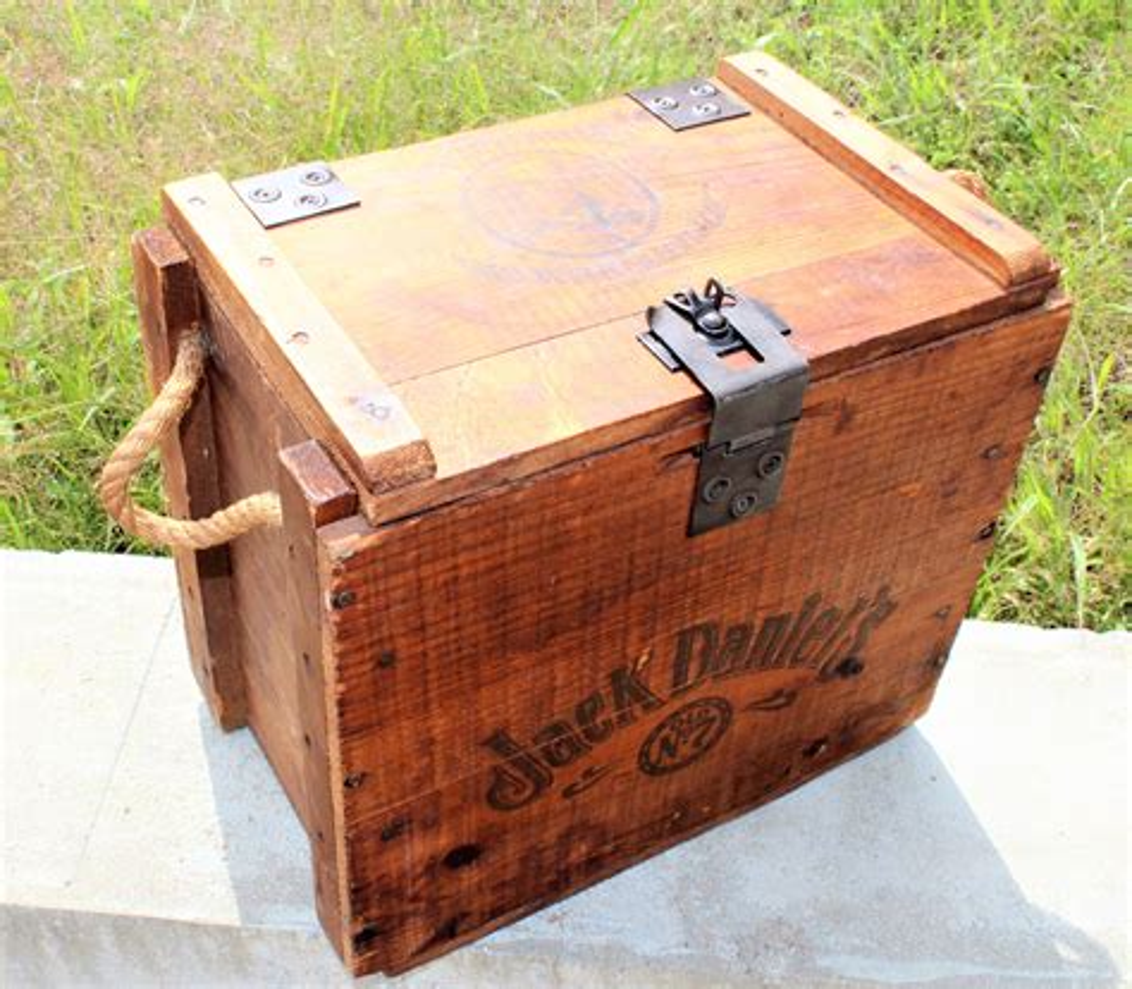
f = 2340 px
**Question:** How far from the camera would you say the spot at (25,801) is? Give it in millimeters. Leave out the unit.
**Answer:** 1373

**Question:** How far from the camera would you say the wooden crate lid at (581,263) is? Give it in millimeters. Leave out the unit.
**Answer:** 1185

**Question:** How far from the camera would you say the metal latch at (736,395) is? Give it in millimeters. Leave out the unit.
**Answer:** 1093

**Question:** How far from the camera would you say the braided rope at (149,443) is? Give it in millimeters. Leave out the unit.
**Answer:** 1174

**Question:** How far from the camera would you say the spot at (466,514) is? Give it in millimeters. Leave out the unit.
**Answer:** 1067

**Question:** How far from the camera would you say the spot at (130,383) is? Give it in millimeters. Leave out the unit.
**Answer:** 1750

